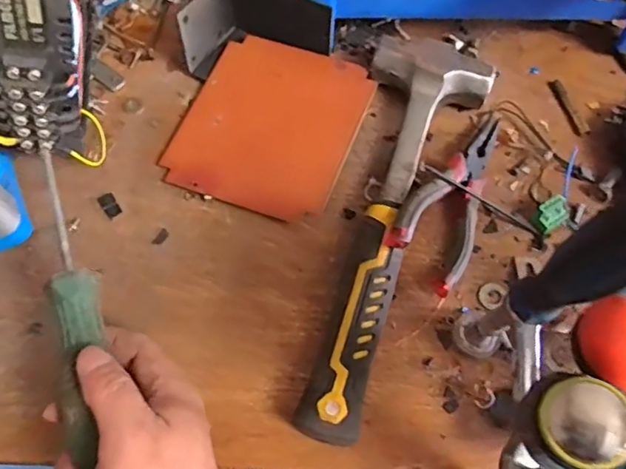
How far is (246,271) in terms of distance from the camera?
1.247 ft

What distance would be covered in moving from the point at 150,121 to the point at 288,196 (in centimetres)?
12.7

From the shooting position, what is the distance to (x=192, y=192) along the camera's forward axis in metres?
0.41

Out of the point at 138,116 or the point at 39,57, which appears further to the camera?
the point at 138,116

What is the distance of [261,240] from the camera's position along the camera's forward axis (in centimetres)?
38.9

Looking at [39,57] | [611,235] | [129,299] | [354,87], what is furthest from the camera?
[354,87]

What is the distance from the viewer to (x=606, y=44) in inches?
18.91

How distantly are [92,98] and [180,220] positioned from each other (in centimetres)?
12.8

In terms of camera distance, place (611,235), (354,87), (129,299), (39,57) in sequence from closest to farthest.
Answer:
(611,235), (39,57), (129,299), (354,87)

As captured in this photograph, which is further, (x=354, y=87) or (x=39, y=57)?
(x=354, y=87)

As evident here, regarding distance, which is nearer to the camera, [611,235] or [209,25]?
[611,235]

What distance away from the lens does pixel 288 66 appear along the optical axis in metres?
0.45

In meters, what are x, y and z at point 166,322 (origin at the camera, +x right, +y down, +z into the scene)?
(-0.094, 0.056, 0.363)

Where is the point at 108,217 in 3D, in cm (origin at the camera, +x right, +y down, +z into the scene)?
(-14.3, -1.2, 39.5)

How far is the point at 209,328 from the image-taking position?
0.36m

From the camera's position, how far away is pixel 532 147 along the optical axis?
42.7cm

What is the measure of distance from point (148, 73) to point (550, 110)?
32.1cm

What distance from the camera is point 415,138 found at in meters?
0.41

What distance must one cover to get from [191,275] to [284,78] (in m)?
0.17

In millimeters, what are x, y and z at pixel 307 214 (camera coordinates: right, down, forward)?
(-4, -14, 393)

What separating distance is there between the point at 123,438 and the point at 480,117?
0.34 meters

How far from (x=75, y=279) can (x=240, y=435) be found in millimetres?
130

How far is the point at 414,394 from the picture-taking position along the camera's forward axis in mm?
351
